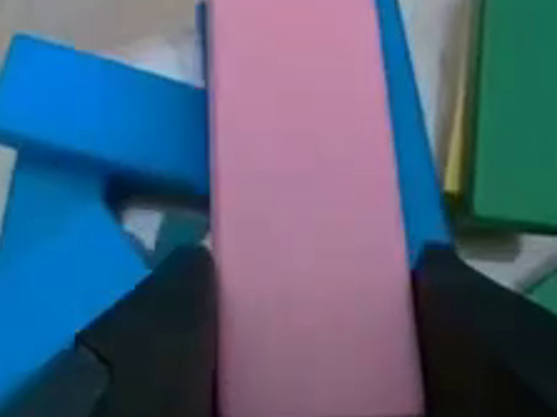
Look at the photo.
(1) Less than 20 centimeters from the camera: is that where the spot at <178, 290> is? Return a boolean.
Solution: True
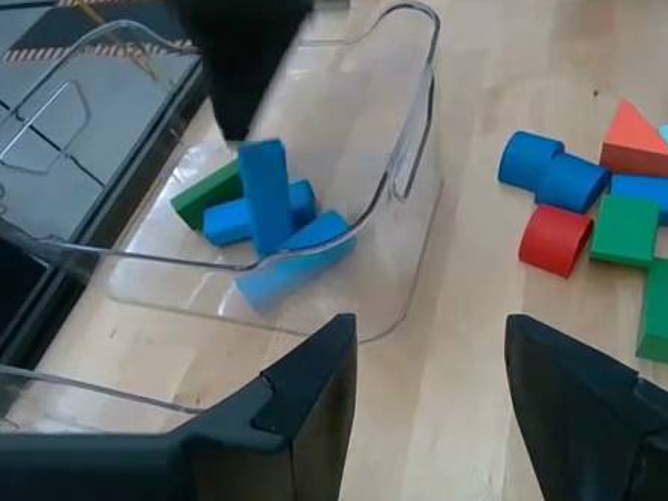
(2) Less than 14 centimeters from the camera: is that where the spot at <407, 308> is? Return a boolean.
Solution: False
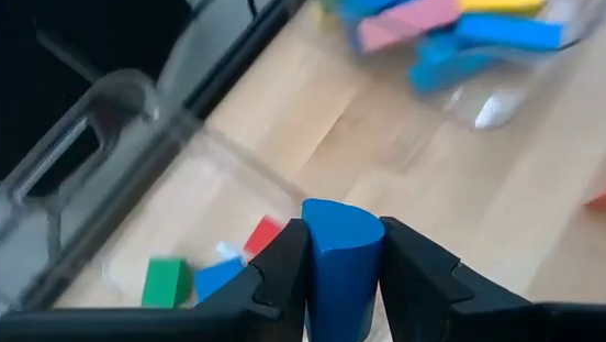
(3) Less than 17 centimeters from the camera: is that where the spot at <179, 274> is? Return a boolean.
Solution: False
